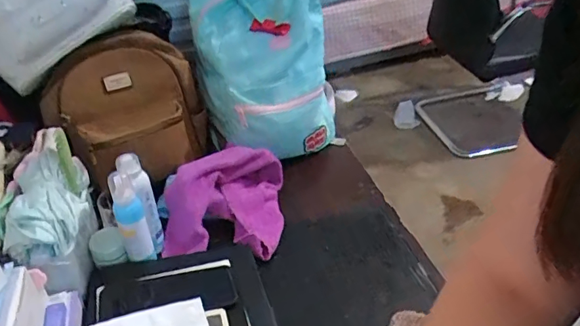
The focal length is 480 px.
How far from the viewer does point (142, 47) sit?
88.7cm

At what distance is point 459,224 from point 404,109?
671mm

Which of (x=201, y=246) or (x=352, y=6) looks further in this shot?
(x=352, y=6)

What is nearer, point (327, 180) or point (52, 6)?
point (52, 6)

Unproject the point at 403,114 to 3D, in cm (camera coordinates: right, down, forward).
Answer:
(52.2, -22.3, 225.0)

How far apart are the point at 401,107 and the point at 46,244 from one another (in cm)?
189.2

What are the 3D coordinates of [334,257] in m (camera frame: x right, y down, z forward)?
(0.074, 0.157, 0.797)

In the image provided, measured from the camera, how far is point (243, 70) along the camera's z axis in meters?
0.94

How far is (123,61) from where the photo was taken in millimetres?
853

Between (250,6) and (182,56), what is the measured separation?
6.52 inches

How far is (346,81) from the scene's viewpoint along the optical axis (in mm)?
2514

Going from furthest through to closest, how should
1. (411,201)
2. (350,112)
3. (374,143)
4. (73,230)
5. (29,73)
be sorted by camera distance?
(350,112)
(374,143)
(411,201)
(29,73)
(73,230)

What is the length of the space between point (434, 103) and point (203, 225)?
1.73 m

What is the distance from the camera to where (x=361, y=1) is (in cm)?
241.1

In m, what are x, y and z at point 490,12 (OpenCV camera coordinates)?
(0.717, -0.538, 1.770)

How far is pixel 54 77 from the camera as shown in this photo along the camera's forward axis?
0.79 meters

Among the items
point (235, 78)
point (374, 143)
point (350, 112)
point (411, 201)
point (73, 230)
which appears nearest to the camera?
point (73, 230)

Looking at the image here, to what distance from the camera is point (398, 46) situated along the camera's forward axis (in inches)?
104.07

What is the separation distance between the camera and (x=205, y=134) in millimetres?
1074

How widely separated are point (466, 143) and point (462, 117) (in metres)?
0.14

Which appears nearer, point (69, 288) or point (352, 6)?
point (69, 288)

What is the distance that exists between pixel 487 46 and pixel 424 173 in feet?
1.75

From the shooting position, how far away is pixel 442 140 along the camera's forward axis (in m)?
2.18
